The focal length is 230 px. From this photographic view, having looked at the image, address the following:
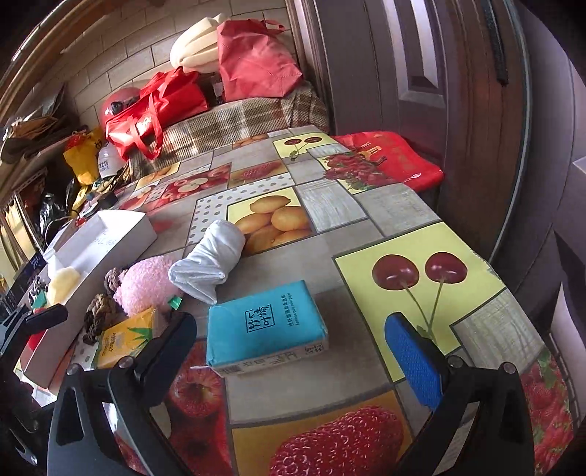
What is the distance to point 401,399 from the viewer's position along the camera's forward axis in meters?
0.097

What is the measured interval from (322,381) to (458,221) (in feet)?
1.654

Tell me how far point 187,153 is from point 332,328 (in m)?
0.755

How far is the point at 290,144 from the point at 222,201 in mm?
233

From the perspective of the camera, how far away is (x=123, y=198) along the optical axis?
1.659 ft

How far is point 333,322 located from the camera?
0.488ft

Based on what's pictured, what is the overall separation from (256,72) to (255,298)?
67.4 cm

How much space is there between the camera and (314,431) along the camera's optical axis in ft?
0.313

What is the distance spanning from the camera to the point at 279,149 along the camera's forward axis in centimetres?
44.9

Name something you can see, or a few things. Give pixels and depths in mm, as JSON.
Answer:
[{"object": "blue tissue pack", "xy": [264, 326], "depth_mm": 126}]

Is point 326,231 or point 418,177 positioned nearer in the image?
point 326,231

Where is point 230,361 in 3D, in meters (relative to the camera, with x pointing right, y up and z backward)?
(-0.033, -0.063, -0.111)

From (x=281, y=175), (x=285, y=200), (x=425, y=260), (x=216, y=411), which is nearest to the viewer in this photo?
(x=216, y=411)

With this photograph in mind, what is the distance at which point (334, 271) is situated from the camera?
184mm

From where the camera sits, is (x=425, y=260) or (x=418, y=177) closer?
(x=425, y=260)

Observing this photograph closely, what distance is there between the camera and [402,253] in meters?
0.180

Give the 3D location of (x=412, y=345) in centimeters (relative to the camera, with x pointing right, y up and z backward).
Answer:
(5.0, -4.0, -7.7)

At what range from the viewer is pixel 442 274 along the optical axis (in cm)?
15.0
